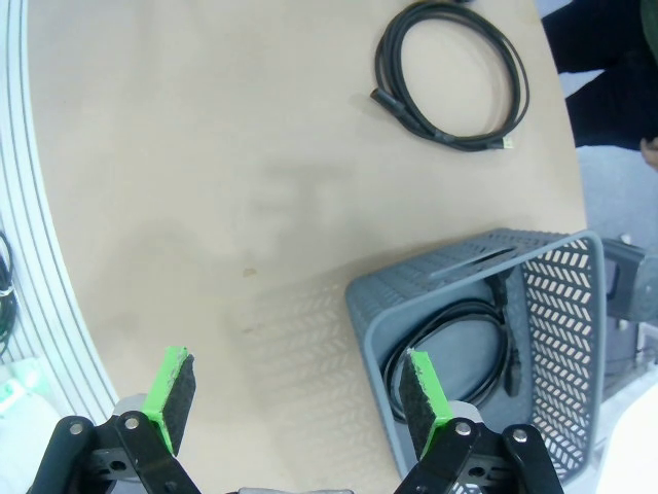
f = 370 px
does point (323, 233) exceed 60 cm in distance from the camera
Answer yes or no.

No.

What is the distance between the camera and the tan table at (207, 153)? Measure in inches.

12.8 in.

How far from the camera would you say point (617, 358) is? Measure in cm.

150.1 cm.

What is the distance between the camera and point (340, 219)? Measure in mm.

353 mm.

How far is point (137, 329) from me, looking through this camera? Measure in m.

0.341 m.

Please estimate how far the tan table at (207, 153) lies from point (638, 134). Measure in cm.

73.2 cm.

